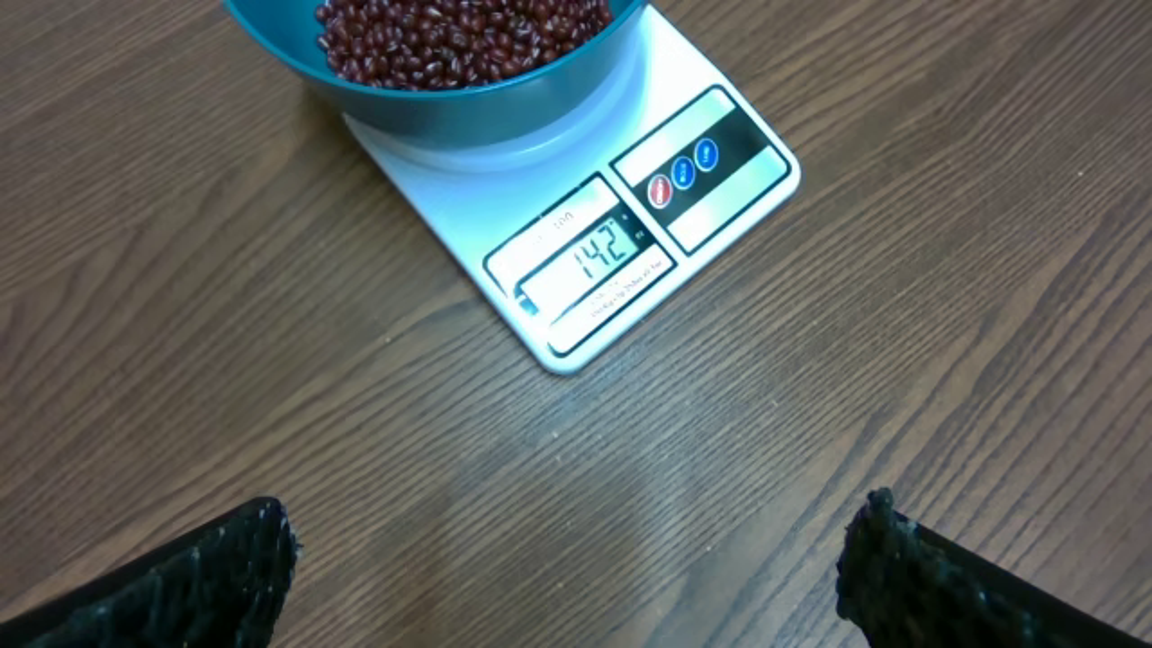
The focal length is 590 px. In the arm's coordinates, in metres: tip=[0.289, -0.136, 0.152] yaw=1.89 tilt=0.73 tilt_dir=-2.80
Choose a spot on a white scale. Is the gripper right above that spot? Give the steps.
White scale: pixel (582, 213)
Going straight down, the gripper lands at: (580, 506)
Offset right in the image: about -0.001 m
Offset up in the image: about 0.125 m
Image right, in the arm's axes = (cos(yaw), sin(yaw)) = (cos(1.89), sin(1.89)) = (-0.314, 0.949)
Image up, in the arm's axes = (-sin(yaw), cos(yaw)) = (-0.949, -0.314)
Move = offset right * image right + offset up * image up = -0.001 * (-0.314, 0.949) + 0.125 * (-0.949, -0.314) = (-0.118, -0.040) m
New position = tip + move = (0.289, -0.136) + (-0.118, -0.040) = (0.171, -0.176) m
Length of the move = sqrt((-0.118)^2 + (-0.040)^2) = 0.125 m
Lined up (within 0.02 m)? 0.125 >= 0.02, so no
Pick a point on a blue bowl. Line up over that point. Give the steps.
Blue bowl: pixel (474, 116)
Going straight down, the gripper lands at: (580, 506)
Offset right in the image: about -0.038 m
Offset up in the image: about 0.128 m
Image right, in the arm's axes = (cos(yaw), sin(yaw)) = (cos(1.89), sin(1.89)) = (-0.314, 0.949)
Image up, in the arm's axes = (-sin(yaw), cos(yaw)) = (-0.949, -0.314)
Move = offset right * image right + offset up * image up = -0.038 * (-0.314, 0.949) + 0.128 * (-0.949, -0.314) = (-0.110, -0.076) m
New position = tip + move = (0.289, -0.136) + (-0.110, -0.076) = (0.179, -0.212) m
Length of the move = sqrt((-0.110)^2 + (-0.076)^2) = 0.134 m
Lined up before the move (within 0.02 m)? 0.134 >= 0.02, so no
